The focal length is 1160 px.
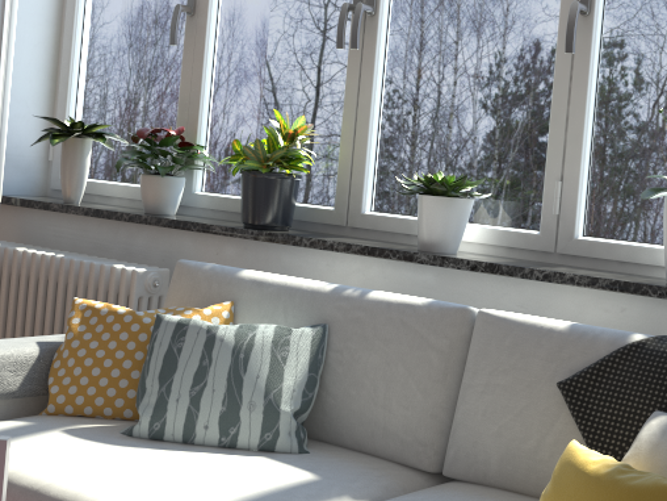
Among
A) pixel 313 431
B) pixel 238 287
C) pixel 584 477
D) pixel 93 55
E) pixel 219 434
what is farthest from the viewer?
pixel 93 55

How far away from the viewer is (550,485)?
7.32ft

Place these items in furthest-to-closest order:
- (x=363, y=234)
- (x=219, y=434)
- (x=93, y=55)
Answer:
(x=93, y=55) > (x=363, y=234) > (x=219, y=434)

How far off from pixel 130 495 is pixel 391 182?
4.99ft

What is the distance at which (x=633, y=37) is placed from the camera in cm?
315

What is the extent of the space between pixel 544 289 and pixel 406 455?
1.91ft

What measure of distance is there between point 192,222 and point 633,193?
1.45 m

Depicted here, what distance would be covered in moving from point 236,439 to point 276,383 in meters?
0.16

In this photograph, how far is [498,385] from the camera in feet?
8.85

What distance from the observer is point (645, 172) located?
314cm

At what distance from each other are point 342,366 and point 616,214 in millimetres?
887

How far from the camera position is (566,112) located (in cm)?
325

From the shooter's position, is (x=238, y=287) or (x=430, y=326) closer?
(x=430, y=326)

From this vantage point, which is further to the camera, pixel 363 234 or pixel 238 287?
pixel 363 234

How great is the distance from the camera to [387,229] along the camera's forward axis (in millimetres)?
3645

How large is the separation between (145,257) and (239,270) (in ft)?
2.53

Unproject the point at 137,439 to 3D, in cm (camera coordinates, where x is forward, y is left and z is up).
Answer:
(286, 46, -45)

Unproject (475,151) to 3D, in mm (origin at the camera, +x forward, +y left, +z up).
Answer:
(3484, -429, 297)

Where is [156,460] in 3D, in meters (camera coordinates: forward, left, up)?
(2.70, 0.39, -0.47)

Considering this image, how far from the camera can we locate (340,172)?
3763mm

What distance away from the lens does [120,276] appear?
3.80m

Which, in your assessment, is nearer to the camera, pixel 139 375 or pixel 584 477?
pixel 584 477

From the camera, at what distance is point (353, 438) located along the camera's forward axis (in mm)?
2928
